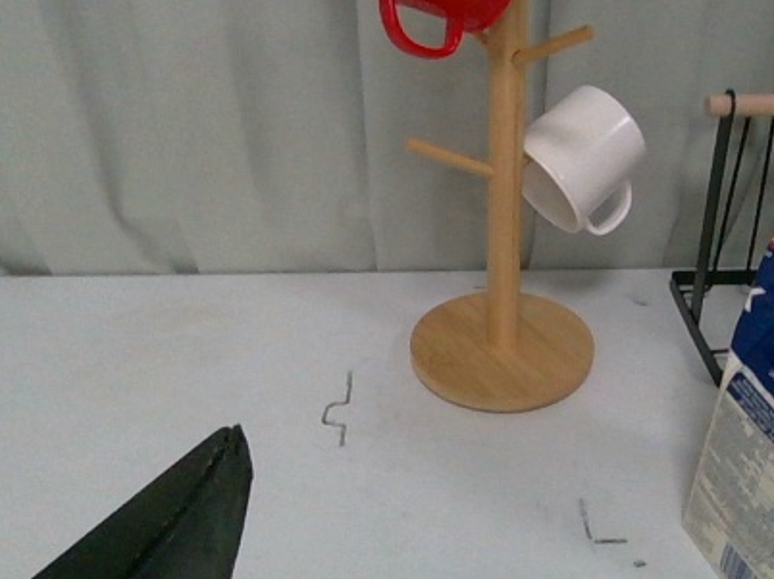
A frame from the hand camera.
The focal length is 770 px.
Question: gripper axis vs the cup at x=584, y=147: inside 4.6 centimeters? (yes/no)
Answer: no

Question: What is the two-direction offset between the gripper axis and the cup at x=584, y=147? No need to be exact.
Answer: right 5 centimeters; down 9 centimeters

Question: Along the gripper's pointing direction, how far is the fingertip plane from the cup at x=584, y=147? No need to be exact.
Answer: 36 centimeters

